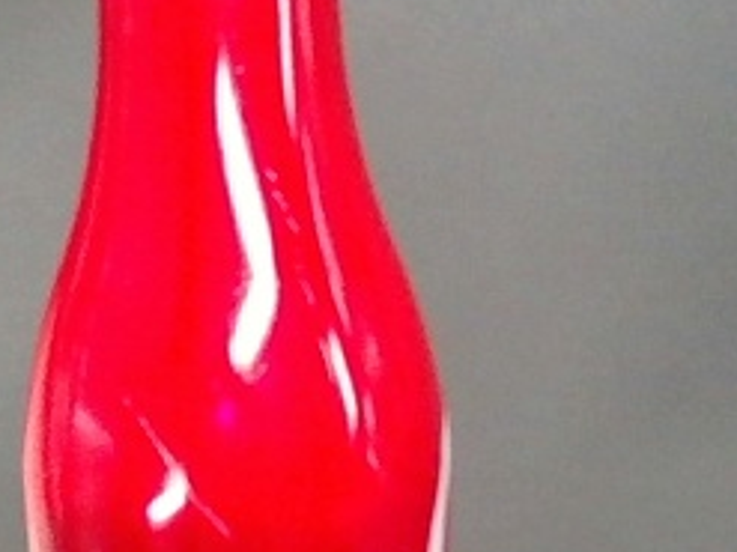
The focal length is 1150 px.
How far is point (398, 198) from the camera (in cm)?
41.3
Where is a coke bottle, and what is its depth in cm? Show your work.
Location: (240, 425)
Edge pixels: (34, 375), (434, 375)
Apparent size = 434 - 34 = 400 px
Real size ≈ 4.0 cm
Depth = focal length * real size / apparent size = 1150 * 4.0 / 400 = 11.5 cm
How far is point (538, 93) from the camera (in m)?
0.412
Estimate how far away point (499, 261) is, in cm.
42.0
